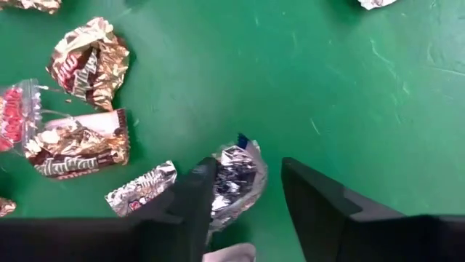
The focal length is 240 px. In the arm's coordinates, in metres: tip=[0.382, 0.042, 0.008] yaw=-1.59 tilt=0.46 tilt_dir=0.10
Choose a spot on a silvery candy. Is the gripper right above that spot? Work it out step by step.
Silvery candy: at (237, 174)
Spot straight below the gripper: (254, 171)
Offset right in the picture ~ -0.008 m
Offset up in the picture ~ -0.001 m
Picture right, in the arm's axes = (cos(yaw), sin(yaw)) = (cos(-1.59), sin(-1.59)) = (-0.019, -1.000)
Picture up, in the arm's axes = (-sin(yaw), cos(yaw)) = (1.000, -0.019)
Move = offset right * picture right + offset up * picture up = -0.008 * (-0.019, -1.000) + (-0.001) * (1.000, -0.019) = (-0.001, 0.008) m
New position = tip + move = (0.382, 0.042) + (-0.001, 0.008) = (0.381, 0.050) m
Distance to move = sqrt((-0.001)**2 + 0.008**2) = 0.008 m
Lined up (within 0.02 m)? 0.008 < 0.02, so yes
